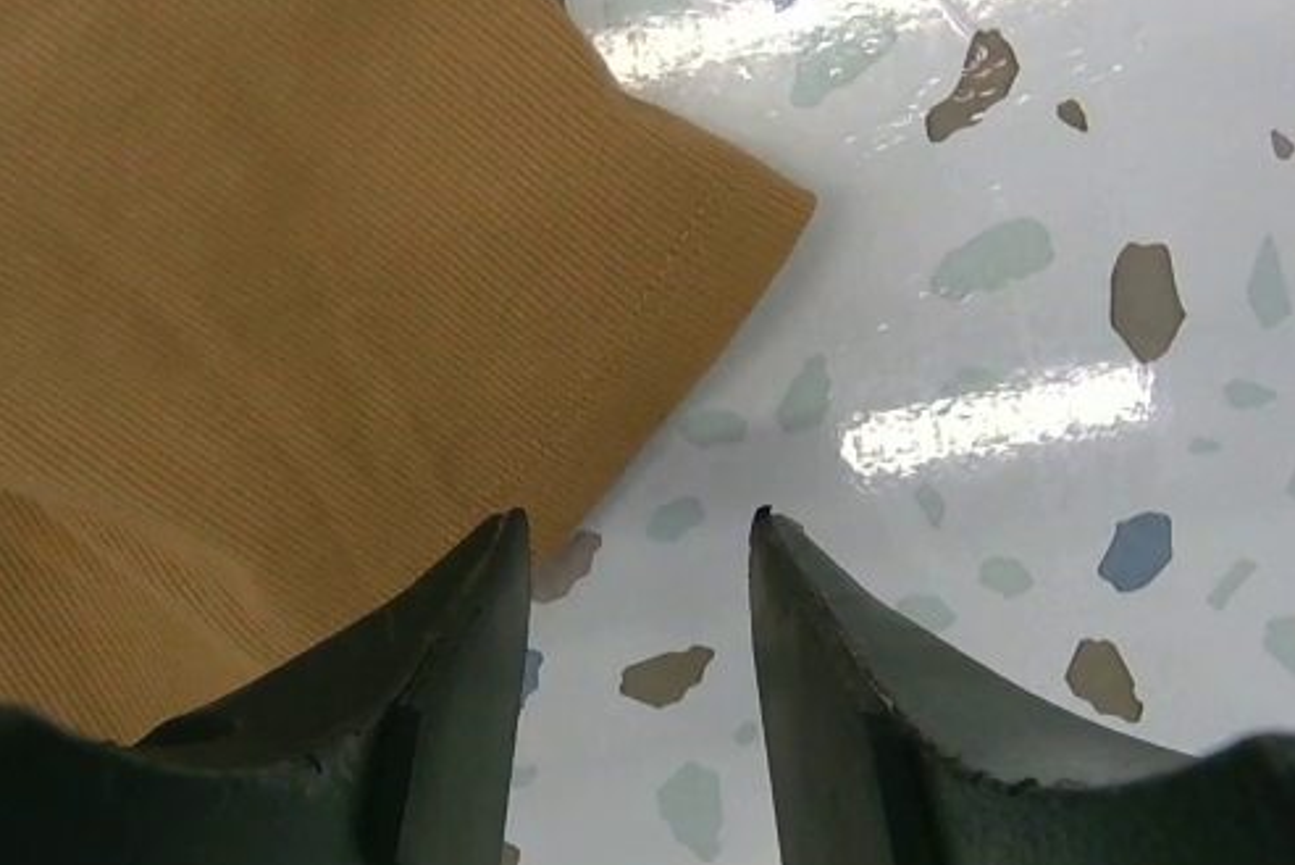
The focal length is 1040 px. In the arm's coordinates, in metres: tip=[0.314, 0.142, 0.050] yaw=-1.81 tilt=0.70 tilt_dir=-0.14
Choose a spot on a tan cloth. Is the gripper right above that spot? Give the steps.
Tan cloth: at (237, 243)
Where the gripper would land: (657, 475)
Gap right in the picture ≈ -0.070 m
Gap up in the picture ≈ 0.042 m
Picture right, in the arm's axes = (cos(yaw), sin(yaw)) = (cos(-1.81), sin(-1.81)) = (-0.237, -0.972)
Picture up, in the arm's axes = (-sin(yaw), cos(yaw)) = (0.972, -0.237)
Move = gap right * picture right + gap up * picture up = -0.070 * (-0.237, -0.972) + 0.042 * (0.972, -0.237) = (0.057, 0.058) m
Goal = tip + move = (0.314, 0.142) + (0.057, 0.058) = (0.371, 0.200) m
Length of the move = sqrt(0.057^2 + 0.058^2) = 0.081 m
Lined up (within 0.02 m)? 0.081 >= 0.02, so no
